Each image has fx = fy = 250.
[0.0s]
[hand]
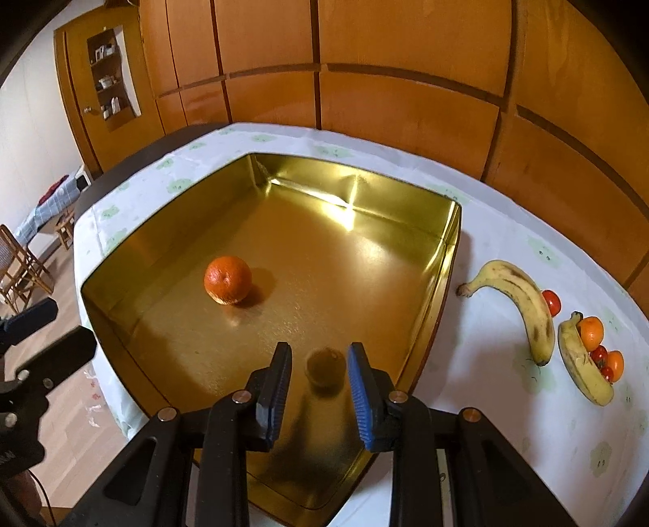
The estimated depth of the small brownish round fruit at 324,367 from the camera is 17 cm.
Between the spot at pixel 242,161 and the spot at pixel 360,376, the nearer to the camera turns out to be the spot at pixel 360,376.
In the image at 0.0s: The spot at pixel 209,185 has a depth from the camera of 27 cm.
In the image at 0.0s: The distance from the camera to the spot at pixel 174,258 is 25 cm.
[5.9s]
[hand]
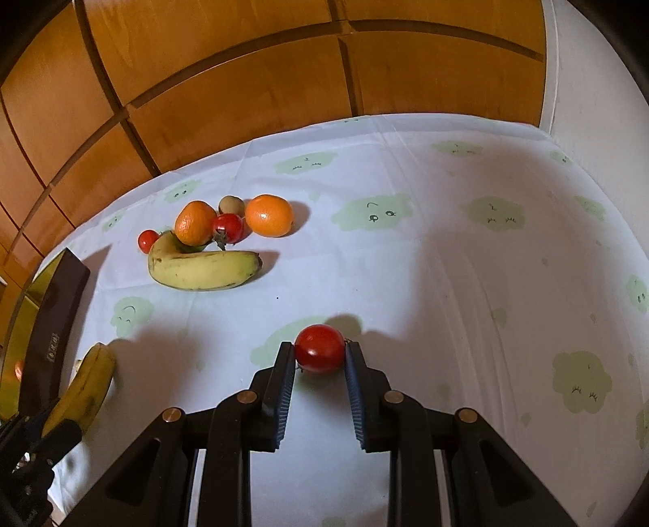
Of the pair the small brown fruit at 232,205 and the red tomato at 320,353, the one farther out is the small brown fruit.
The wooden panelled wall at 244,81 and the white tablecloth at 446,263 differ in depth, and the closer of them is the white tablecloth.
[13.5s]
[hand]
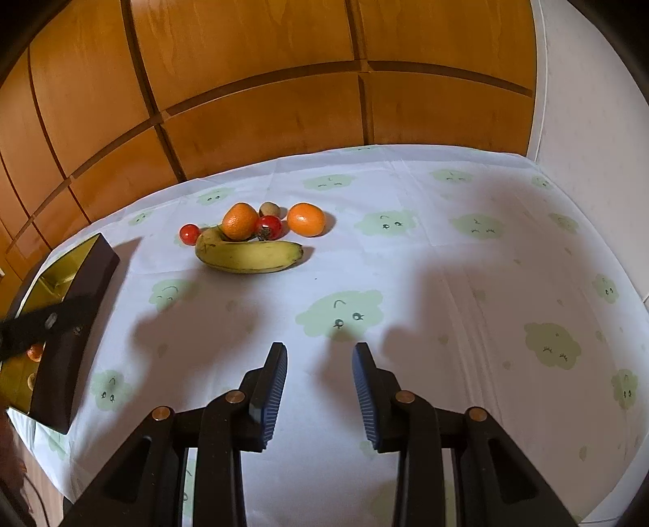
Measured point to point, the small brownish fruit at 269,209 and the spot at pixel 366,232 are 11 cm apart.
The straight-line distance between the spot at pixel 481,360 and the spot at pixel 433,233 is 14 cm.
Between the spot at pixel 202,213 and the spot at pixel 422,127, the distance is 41 cm.
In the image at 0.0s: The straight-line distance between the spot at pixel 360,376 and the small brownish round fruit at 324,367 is 9 cm.
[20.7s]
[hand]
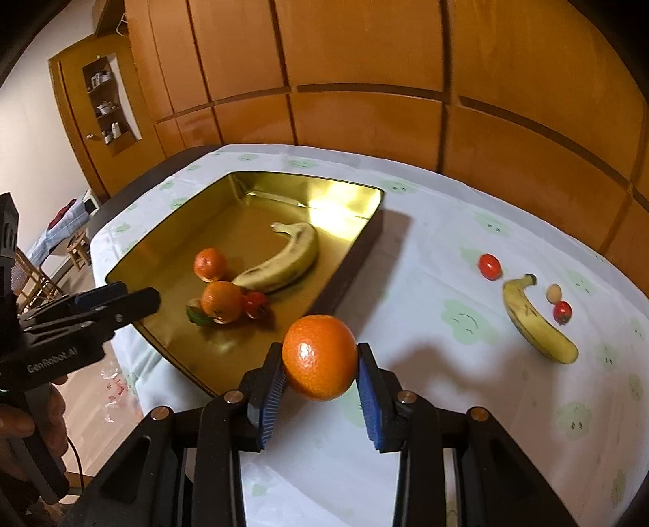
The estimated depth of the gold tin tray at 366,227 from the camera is 24 cm.
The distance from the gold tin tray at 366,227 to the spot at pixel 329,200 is 11 cm.
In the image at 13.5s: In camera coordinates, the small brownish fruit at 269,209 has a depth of 27 cm.
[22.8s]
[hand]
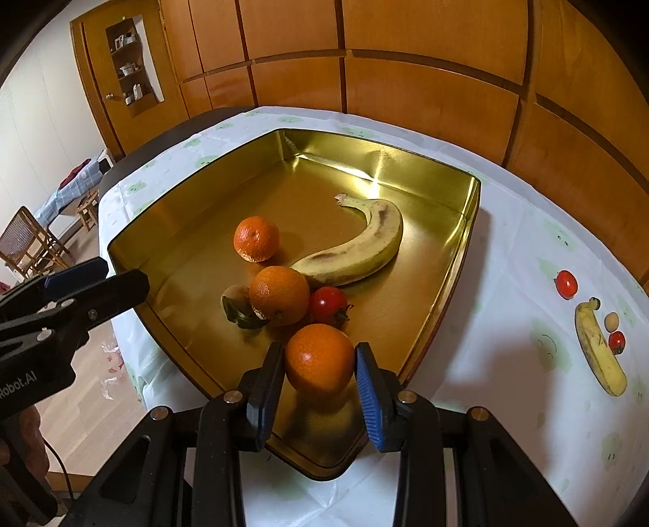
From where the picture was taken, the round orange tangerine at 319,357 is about 10 cm away.
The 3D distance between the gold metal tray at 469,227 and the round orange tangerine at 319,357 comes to 14 cm.
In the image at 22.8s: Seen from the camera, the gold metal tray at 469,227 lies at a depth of 16 cm.
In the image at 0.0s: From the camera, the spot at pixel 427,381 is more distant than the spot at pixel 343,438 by 2 cm.
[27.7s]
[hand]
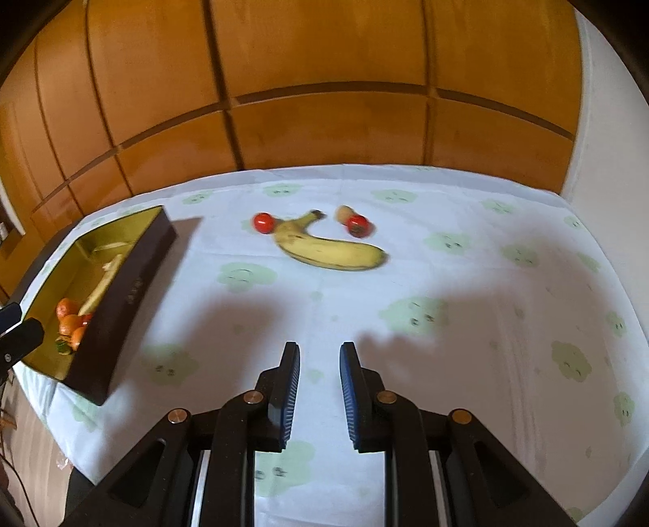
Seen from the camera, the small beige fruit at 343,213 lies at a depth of 30 cm.
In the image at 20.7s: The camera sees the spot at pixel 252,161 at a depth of 54 cm.
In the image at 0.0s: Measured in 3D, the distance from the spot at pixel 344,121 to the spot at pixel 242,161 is 29 cm.
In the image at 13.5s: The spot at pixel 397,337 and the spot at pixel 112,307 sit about 32 cm from each other.
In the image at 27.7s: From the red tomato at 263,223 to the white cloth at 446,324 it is 24 cm.
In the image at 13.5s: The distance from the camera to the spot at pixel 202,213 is 33 cm.
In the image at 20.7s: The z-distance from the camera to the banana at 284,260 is 25 cm.
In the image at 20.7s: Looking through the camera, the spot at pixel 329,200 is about 33 cm away.
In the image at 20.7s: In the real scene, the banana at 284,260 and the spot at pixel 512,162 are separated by 42 cm, point to point.
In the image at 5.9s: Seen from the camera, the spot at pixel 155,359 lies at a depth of 15 cm.
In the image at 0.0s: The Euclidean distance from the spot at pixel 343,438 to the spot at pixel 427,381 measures 7 cm.
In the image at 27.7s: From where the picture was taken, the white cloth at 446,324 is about 20 cm away.
